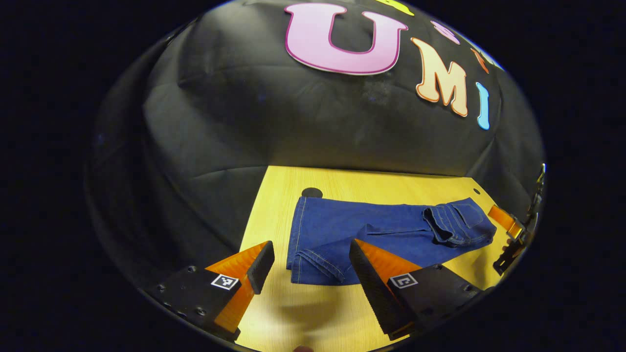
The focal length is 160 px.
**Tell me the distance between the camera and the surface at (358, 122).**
0.384 m

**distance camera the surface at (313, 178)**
0.468 m

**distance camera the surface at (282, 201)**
0.377 m

